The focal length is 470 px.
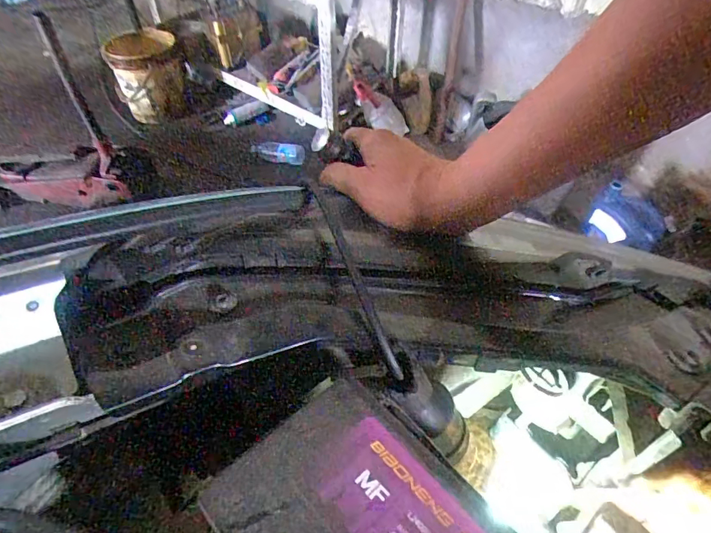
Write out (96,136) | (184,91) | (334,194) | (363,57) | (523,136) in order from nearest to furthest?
(523,136) < (334,194) < (96,136) < (184,91) < (363,57)

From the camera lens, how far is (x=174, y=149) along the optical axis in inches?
72.00

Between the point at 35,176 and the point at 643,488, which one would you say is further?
the point at 35,176

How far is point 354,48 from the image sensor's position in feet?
6.37

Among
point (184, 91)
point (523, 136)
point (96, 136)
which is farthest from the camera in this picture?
point (184, 91)

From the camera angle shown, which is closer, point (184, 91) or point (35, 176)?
point (35, 176)

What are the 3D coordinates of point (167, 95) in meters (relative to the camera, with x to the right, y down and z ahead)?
(-0.696, -0.634, 1.746)

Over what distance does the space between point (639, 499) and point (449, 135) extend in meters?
1.65

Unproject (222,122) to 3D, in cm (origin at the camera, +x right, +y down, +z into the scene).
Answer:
(-51.0, -55.4, 181.3)

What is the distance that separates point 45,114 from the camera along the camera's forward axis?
1357 mm

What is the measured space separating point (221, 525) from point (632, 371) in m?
0.24

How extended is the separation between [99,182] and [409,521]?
60.72 inches

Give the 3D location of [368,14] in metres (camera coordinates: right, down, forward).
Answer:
(0.051, -0.957, 1.787)

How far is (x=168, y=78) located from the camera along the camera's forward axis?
1712 mm

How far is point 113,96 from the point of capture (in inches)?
67.41

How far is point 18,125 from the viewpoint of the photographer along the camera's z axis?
136.2 cm

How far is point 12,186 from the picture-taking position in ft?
4.89

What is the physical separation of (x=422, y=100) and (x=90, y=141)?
1.23 metres

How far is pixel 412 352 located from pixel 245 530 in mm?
132

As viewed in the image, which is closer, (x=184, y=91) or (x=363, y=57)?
(x=184, y=91)

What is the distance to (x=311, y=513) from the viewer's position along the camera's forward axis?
207mm

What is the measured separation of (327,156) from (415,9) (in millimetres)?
1810

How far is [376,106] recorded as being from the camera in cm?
179.9
